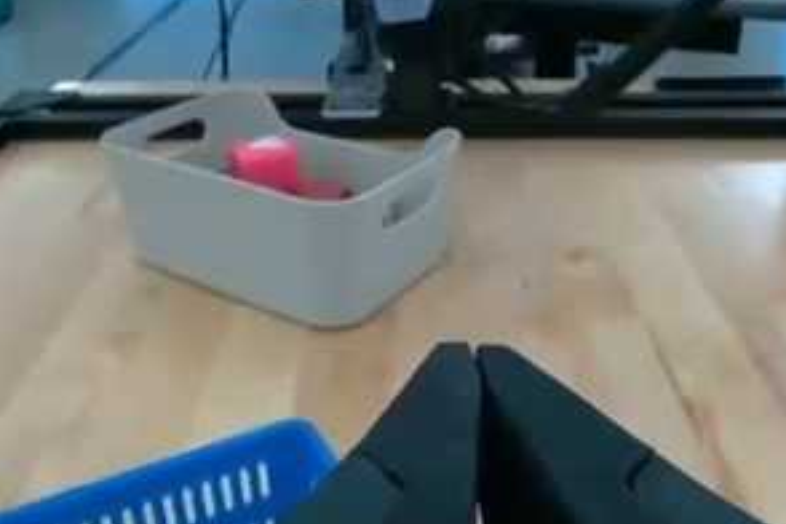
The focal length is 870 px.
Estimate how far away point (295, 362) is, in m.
0.461
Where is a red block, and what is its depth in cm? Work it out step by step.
Location: (260, 159)
Opposite edges: (231, 164), (298, 164)
Size in the image = 298 - 231 = 67 px
Actual size ≈ 4.3 cm
Depth = focal length · actual size / size in the image = 870 · 4.3 / 67 = 55.8 cm
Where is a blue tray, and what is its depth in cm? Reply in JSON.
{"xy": [201, 503], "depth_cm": 31.0}
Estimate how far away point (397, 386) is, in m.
0.439
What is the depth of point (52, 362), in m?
0.464
